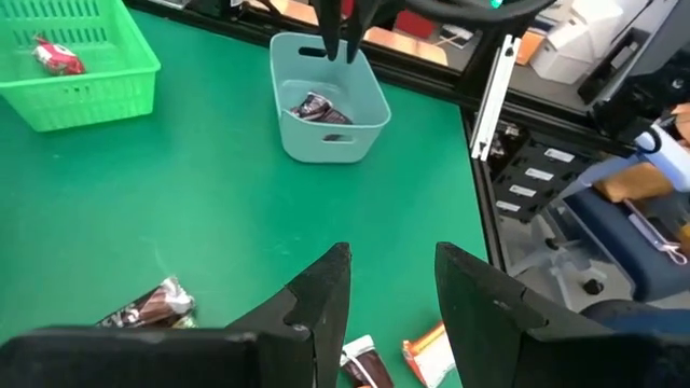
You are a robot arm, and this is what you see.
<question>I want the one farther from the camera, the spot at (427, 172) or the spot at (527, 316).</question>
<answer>spot at (427, 172)</answer>
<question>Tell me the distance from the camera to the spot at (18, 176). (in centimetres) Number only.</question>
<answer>26.0</answer>
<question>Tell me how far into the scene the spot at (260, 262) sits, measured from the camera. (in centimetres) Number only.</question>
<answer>26.7</answer>
